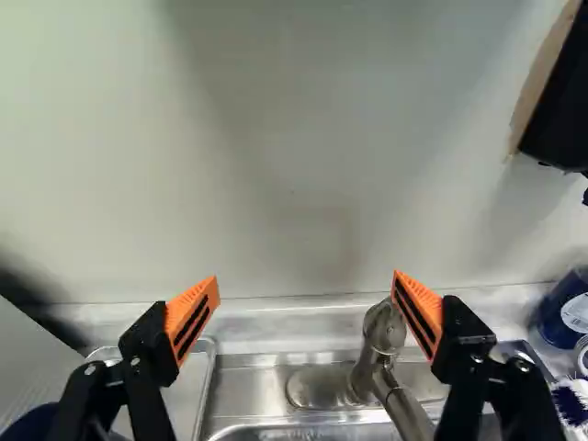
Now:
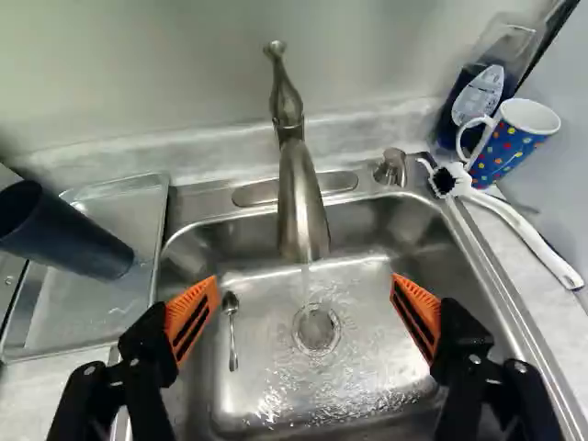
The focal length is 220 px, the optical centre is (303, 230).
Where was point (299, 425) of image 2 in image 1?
out of view
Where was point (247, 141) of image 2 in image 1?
[314, 317]
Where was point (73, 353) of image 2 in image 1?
out of view
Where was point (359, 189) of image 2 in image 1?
hidden
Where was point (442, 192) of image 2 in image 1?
[570, 421]
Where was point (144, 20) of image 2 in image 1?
[242, 223]
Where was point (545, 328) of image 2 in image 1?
out of view
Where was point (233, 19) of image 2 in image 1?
[330, 226]
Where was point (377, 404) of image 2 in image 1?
out of view
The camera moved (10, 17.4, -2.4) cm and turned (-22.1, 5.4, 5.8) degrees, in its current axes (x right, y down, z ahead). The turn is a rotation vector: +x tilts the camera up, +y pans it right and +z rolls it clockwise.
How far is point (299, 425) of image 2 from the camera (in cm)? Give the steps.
Same point in image 1: out of view, so can't triangulate
Estimated depth: about 43.1 cm
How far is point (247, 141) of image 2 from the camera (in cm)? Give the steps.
Same point in image 1: (314, 317)
Lens distortion: small
With the camera's turn undone = (314, 317) rotated by (22.1, -5.4, -5.8) degrees = (297, 228)
Shift in y = 228 - 141 = 87 px
Pixels from centre = 228 - 230 = -2 px
Depth = (focal length * move down - pixels from centre * move ahead) / shift = (220 * 17.4 - (-2) * (-2.4)) / 87 = (3828 - 4.8) / 87 = 3823.2 / 87 = 43.9 cm
